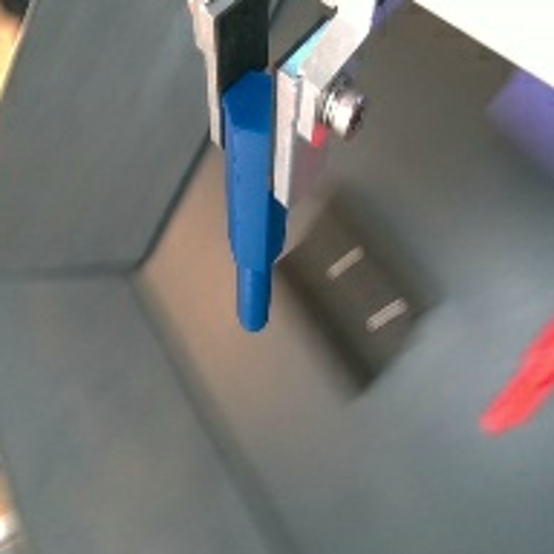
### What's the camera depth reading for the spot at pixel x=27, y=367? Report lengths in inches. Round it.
The spot at pixel x=27, y=367 sits 19 inches from the camera.

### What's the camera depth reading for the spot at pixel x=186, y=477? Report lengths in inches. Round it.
The spot at pixel x=186, y=477 sits 18 inches from the camera.

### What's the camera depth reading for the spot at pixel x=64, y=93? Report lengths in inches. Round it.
The spot at pixel x=64, y=93 sits 18 inches from the camera.

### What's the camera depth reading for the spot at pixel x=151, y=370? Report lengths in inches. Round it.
The spot at pixel x=151, y=370 sits 20 inches from the camera.

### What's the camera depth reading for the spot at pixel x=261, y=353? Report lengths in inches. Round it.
The spot at pixel x=261, y=353 sits 19 inches from the camera.

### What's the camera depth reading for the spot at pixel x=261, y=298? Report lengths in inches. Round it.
The spot at pixel x=261, y=298 sits 8 inches from the camera.

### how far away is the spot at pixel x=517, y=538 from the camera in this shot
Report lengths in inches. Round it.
The camera sees the spot at pixel x=517, y=538 at a depth of 14 inches.

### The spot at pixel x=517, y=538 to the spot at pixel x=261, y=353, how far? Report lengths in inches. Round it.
The spot at pixel x=517, y=538 and the spot at pixel x=261, y=353 sit about 10 inches from each other.

